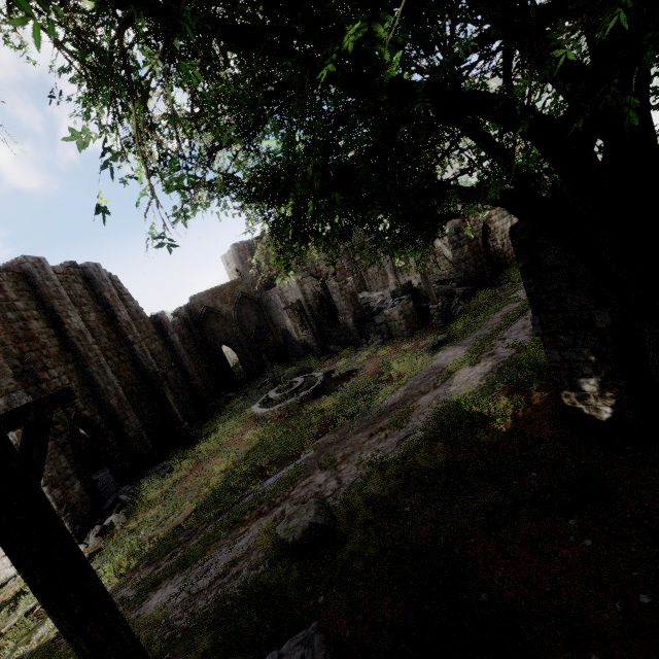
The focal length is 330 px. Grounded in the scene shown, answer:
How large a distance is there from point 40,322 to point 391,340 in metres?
17.9

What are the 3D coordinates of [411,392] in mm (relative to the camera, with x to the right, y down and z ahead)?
(3005, 2324, 12094)

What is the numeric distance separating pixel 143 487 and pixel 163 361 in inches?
430

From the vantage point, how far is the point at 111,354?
19.2 metres

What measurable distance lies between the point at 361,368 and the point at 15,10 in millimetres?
16140

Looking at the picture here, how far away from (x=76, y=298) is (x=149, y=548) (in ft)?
48.7

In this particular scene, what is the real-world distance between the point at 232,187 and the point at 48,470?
13682 millimetres

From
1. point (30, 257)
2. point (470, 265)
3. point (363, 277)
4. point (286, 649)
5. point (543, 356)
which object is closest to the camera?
point (286, 649)

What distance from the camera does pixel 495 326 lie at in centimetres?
1454

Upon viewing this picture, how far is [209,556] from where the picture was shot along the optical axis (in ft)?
27.7

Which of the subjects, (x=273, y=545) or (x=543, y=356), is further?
(x=543, y=356)

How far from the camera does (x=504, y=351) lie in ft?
39.0

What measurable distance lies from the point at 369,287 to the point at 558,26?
1661 inches

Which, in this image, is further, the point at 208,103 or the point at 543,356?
the point at 543,356

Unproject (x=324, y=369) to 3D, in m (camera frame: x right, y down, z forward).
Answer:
(-0.29, 2.48, 20.61)

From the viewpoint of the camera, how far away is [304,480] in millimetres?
9883

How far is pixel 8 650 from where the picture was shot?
8617 millimetres

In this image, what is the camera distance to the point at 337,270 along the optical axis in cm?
2245

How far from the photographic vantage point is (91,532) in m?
12.4

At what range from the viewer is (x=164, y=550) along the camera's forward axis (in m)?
9.66

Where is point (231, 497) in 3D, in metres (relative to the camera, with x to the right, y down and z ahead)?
(-3.25, 5.56, 10.88)

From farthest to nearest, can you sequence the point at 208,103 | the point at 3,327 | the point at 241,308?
the point at 241,308 → the point at 3,327 → the point at 208,103

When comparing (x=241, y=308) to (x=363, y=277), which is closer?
(x=241, y=308)
